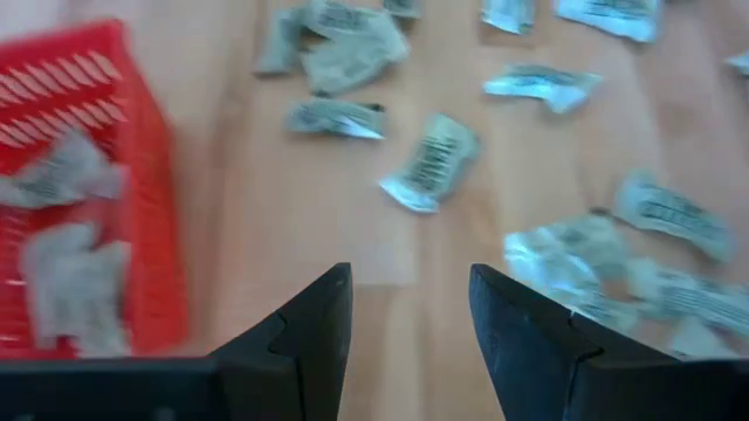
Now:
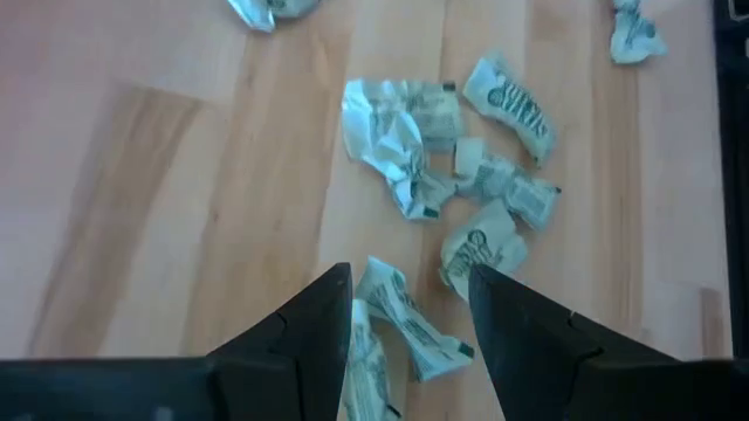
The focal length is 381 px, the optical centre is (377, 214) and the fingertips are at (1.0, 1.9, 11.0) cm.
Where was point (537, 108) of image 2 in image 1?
[698, 210]
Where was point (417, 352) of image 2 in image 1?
out of view
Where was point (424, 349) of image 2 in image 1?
out of view
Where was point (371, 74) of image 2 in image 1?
[525, 224]
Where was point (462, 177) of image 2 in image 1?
[642, 299]
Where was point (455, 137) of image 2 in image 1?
[623, 261]
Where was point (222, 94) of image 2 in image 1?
[406, 273]
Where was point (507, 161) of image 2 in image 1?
[686, 275]
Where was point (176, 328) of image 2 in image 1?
out of view
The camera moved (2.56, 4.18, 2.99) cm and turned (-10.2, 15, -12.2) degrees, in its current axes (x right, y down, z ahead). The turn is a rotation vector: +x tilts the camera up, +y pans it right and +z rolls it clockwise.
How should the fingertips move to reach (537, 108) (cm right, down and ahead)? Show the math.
Match in image 1: (698, 210)
Lens distortion: small
With the camera's turn undone = (698, 210) rotated by (10.2, -15, 12.2) degrees = (558, 196)
Parallax in y = 196 − 108 = 88 px
Pixels from centre = 196 − 214 = -18 px
Depth = (focal length × move down − pixels from centre × move ahead) ÷ parallax = (381 × 4.18 − (-18) × 2.99) ÷ 88 = (1592.58 − (-53.82)) ÷ 88 = 1646.4 ÷ 88 = 18.7 cm
Right of the camera = (x − centre x) × depth ÷ focal length = (537 − 377) × 18.7 ÷ 381 = 7.9 cm
Down from the camera = (y − centre y) × depth ÷ focal length = (108 − 214) × 18.7 ÷ 381 = -5.2 cm
From the fingertips = (right, down, depth) − fingertips = (7.9, -5.2, 18.7) − (1.0, 1.9, 11.0) = (6.9, -7.1, 7.7) cm
Would the fingertips close on that exact spot? no
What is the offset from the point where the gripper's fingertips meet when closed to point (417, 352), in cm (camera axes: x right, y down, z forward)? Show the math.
Match in image 1: out of view, so can't triangulate
Depth by eye ≈ 14.5 cm
Right of the camera = (x − centre x) × depth ÷ focal length = (417 − 377) × 14.5 ÷ 381 = 1.5 cm
Down from the camera = (y − centre y) × depth ÷ focal length = (352 − 214) × 14.5 ÷ 381 = 5.3 cm
From the fingertips = (right, down, depth) − fingertips = (1.5, 5.3, 14.5) − (1.0, 1.9, 11.0) = (0.5, 3.4, 3.5) cm
Would the fingertips close on that exact spot? no
